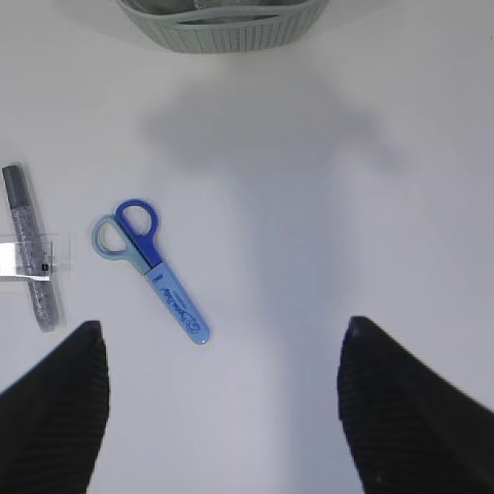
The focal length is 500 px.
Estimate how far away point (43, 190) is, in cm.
40.0
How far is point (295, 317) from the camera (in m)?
0.382
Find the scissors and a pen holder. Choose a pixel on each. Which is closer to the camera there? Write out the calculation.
Scissors: pixel (139, 251), depth ≈ 38.7 cm
Pen holder: pixel (234, 28), depth ≈ 32.6 cm
Compare the depths: 32.6 < 38.7
Answer: pen holder
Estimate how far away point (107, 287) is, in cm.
39.3
